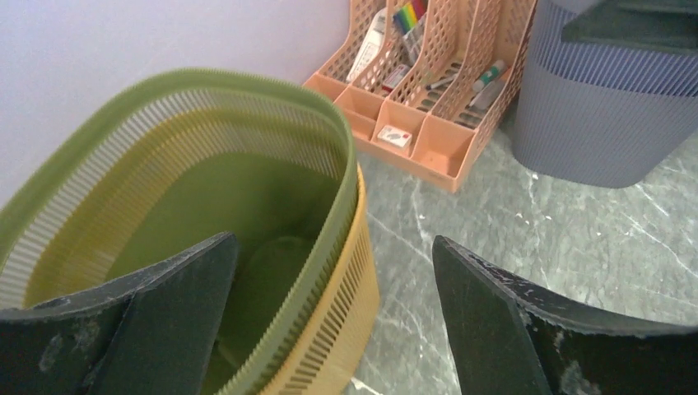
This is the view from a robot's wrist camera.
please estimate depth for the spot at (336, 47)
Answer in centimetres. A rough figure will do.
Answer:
70 cm
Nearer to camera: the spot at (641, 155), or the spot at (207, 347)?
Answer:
The spot at (207, 347)
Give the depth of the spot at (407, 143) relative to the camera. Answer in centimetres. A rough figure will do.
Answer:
61 cm
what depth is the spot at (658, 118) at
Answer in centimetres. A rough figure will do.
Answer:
40 cm
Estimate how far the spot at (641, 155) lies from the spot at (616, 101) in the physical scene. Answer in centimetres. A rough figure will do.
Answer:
11 cm
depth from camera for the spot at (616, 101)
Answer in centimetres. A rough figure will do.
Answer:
40 cm
